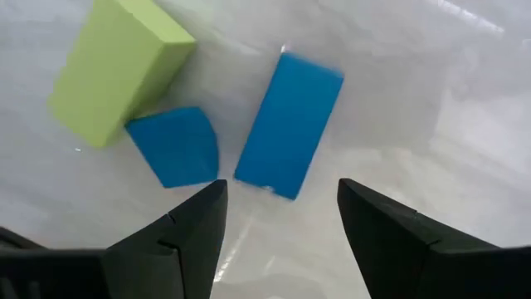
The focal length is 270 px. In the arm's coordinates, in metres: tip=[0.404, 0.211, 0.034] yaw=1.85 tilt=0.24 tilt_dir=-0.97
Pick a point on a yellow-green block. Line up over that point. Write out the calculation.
Yellow-green block: at (116, 71)
Where the gripper would land: (293, 178)
Gap right in the picture ~ -0.072 m
Gap up in the picture ~ 0.046 m
Picture right, in the arm's axes = (cos(yaw), sin(yaw)) = (cos(1.85), sin(1.85)) = (-0.276, 0.961)
Picture up, in the arm's axes = (-sin(yaw), cos(yaw)) = (-0.961, -0.276)
Move = gap right * picture right + gap up * picture up = -0.072 * (-0.276, 0.961) + 0.046 * (-0.961, -0.276) = (-0.024, -0.082) m
New position = tip + move = (0.404, 0.211) + (-0.024, -0.082) = (0.380, 0.129) m
Distance to move = sqrt((-0.024)**2 + (-0.082)**2) = 0.085 m
Lined up before moving (within 0.02 m)? 0.085 >= 0.02, so no
